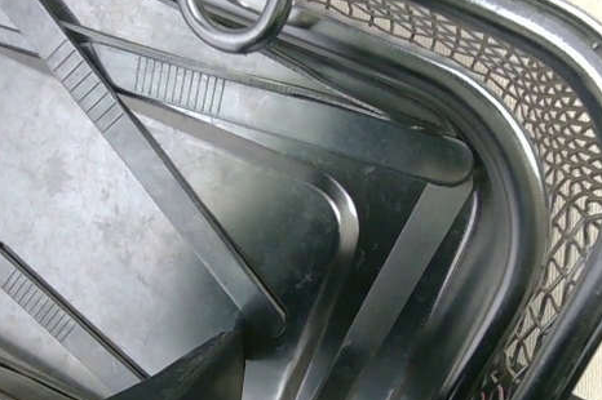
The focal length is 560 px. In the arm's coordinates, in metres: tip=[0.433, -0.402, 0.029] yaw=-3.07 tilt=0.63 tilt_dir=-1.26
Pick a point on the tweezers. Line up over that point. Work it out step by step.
Tweezers: at (26, 1)
Going straight down, the gripper lands at: (349, 344)
Gap right in the image: about -0.080 m
Gap up in the image: about 0.087 m
Image right, in the arm's axes = (cos(yaw), sin(yaw)) = (cos(-3.07), sin(-3.07)) = (-0.997, -0.072)
Image up, in the arm's axes = (-sin(yaw), cos(yaw)) = (0.072, -0.997)
Move = gap right * image right + gap up * image up = -0.080 * (-0.997, -0.072) + 0.087 * (0.072, -0.997) = (0.086, -0.081) m
Target = tip + move = (0.433, -0.402) + (0.086, -0.081) = (0.519, -0.483) m
Length of the move = sqrt(0.086^2 + (-0.081)^2) = 0.118 m
Lined up before the move (within 0.02 m)? 0.118 >= 0.02, so no
